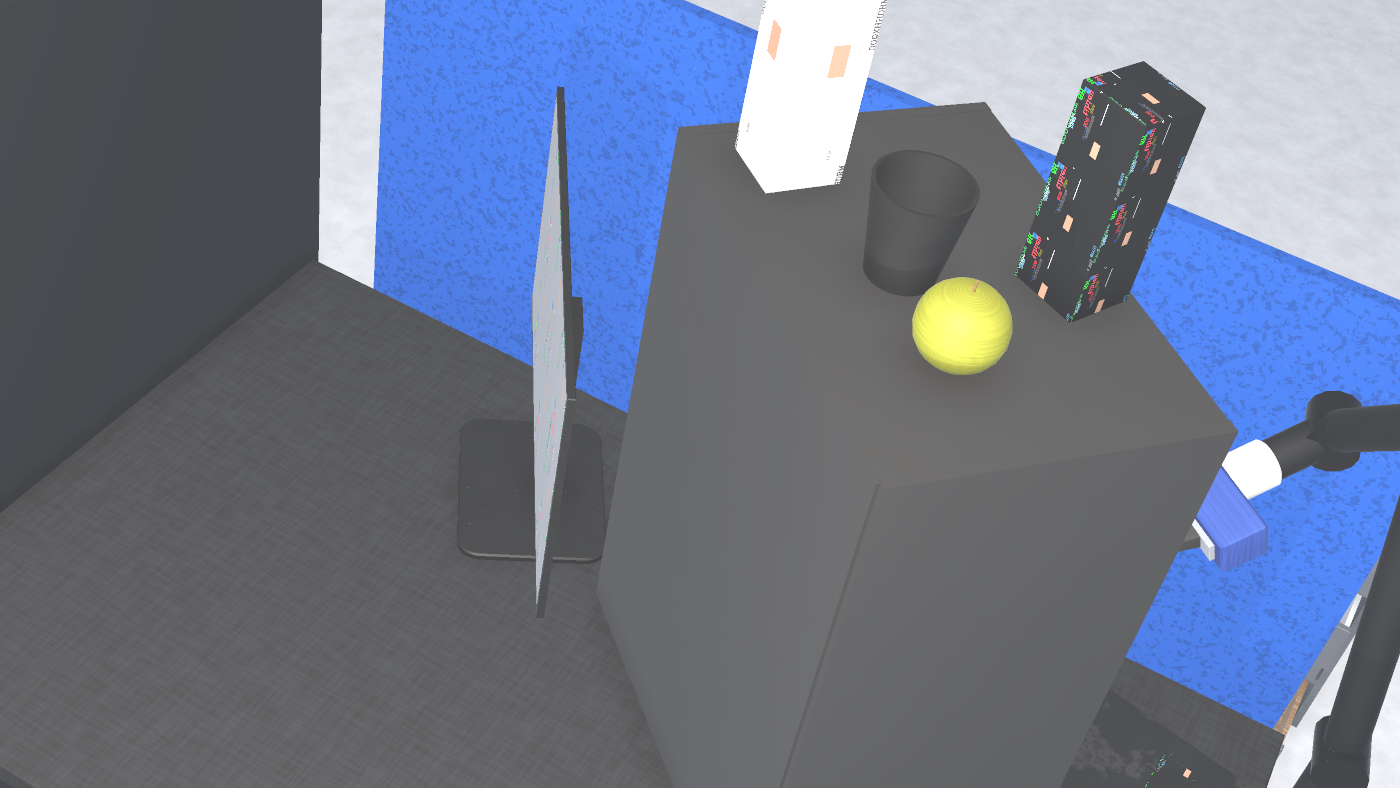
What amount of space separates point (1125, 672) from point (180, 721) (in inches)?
40.73

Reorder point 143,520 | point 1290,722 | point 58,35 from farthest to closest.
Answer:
point 1290,722 > point 143,520 > point 58,35

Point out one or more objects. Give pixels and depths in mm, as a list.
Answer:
- box (1108, 189): 1391 mm
- cup (910, 236): 1413 mm

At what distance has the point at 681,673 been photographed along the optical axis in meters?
1.766

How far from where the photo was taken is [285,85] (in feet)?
6.910

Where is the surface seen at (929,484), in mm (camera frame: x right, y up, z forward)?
(168, -66, 1313)

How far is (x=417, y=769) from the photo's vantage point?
1806 mm

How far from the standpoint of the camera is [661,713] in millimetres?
1842

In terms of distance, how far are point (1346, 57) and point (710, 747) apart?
3.823 m

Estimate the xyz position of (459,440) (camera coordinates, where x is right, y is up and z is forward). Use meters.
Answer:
(-0.287, -0.055, 2.142)

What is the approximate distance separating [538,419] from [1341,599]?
0.953 metres

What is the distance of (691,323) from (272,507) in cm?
65.8

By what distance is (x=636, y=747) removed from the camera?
186.7cm

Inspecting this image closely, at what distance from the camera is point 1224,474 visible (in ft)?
5.727

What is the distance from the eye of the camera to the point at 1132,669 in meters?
2.051

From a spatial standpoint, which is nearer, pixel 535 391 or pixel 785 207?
pixel 785 207

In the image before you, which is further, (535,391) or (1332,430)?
(535,391)

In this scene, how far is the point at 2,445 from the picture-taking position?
191.1cm
